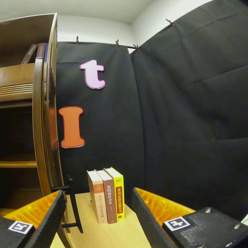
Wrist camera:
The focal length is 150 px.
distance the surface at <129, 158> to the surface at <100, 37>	193 centimeters
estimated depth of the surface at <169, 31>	91 centimeters
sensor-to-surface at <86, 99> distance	104 centimeters
